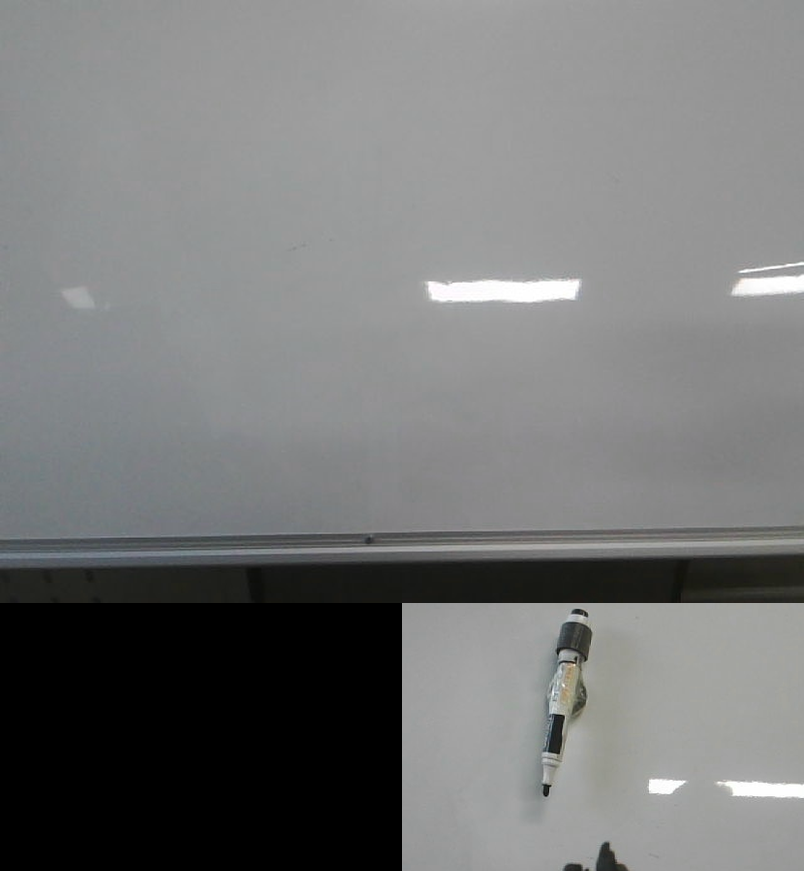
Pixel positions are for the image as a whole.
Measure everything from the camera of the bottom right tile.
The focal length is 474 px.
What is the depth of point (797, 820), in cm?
34.9
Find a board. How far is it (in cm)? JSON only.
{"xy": [771, 675], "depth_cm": 36.0}
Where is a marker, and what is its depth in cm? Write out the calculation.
Location: (563, 698)
Endpoints: (561, 761), (574, 609)
Span in pixels = sqrt((574 - 561)^2 + (761 - 609)^2) = 153 px
True span ≈ 11.2 cm
Depth = focal length * true span / span in pixels = 474 * 11.2 / 153 = 34.7 cm
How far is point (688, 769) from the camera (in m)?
0.357
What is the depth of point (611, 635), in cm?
37.1
